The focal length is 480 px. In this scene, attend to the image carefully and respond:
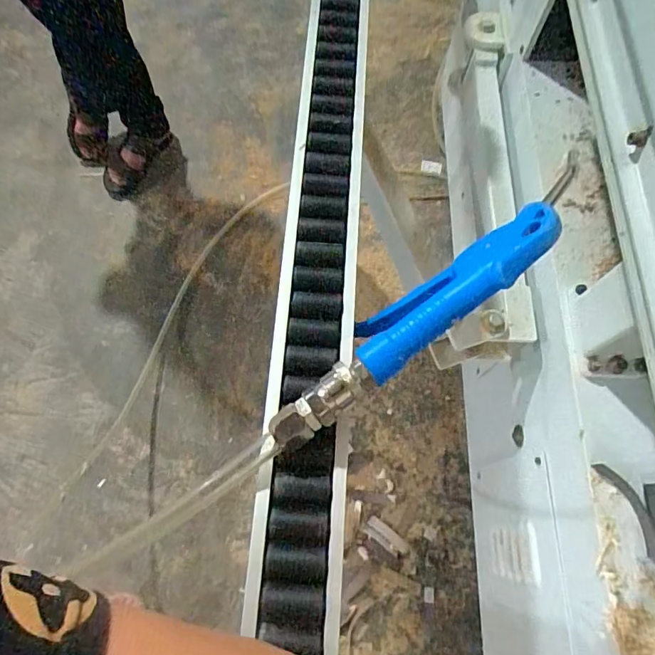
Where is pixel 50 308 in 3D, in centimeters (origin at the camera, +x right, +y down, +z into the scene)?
(-80.3, -5.5, 139.4)

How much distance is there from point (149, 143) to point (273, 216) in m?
0.434

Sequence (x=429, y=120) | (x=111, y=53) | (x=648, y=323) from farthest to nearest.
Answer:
(x=429, y=120) > (x=111, y=53) > (x=648, y=323)

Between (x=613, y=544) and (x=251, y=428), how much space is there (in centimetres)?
83.6

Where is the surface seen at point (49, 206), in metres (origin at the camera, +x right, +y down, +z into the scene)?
(-0.857, -0.372, 1.480)

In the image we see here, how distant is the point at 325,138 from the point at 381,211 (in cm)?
42.3

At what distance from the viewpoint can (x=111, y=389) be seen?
1.276 meters

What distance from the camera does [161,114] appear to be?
140.9cm

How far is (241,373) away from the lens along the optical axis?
50.89 inches

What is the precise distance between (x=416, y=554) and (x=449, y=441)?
10.60 inches

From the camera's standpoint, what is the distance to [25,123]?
1.507 m

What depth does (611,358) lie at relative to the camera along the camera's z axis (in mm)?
604

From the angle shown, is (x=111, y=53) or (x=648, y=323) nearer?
(x=648, y=323)

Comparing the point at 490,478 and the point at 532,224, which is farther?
the point at 490,478

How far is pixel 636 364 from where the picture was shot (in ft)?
1.984

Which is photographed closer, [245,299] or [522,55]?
[522,55]

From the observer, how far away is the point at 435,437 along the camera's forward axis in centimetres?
118.6

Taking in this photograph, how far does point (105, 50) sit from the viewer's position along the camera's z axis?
1268mm

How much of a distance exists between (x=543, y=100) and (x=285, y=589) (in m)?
0.942

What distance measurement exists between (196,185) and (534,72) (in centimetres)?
119.8

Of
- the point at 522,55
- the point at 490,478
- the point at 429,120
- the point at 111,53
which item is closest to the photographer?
the point at 490,478

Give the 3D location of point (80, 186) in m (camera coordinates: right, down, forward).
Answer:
(-0.770, -0.439, 1.499)

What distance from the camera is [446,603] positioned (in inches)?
40.38
